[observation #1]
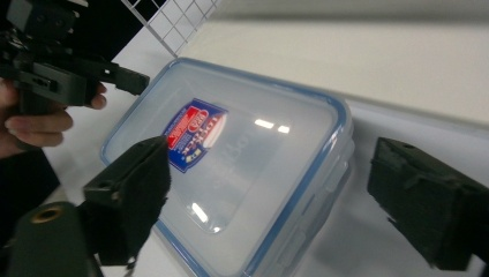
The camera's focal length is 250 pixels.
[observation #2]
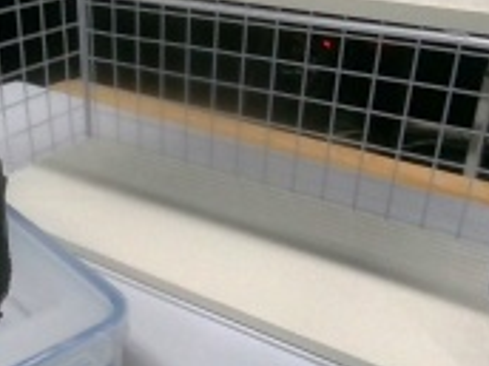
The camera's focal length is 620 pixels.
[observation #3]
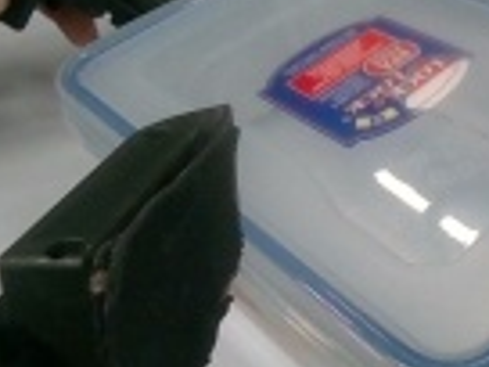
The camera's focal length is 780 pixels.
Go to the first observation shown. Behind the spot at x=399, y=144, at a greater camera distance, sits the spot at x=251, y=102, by 9.0 centimetres.
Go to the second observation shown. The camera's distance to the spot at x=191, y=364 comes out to 34.2 centimetres.
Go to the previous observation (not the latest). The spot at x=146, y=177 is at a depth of 51.9 centimetres.
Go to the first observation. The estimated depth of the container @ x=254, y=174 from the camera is 14.7 centimetres.
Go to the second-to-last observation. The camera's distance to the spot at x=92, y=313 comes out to 27.6 centimetres.
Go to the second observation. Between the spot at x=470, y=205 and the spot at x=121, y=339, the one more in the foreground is the spot at x=121, y=339.
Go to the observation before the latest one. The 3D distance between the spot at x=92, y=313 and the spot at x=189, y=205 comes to 21.0 centimetres.
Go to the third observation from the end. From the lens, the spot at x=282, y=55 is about 25.9 centimetres away.
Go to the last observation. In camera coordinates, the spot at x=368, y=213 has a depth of 19.6 centimetres.
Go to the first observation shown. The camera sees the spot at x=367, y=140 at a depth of 18.7 centimetres.
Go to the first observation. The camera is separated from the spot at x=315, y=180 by 13.0 centimetres.
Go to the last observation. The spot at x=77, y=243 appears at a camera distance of 7.3 centimetres.
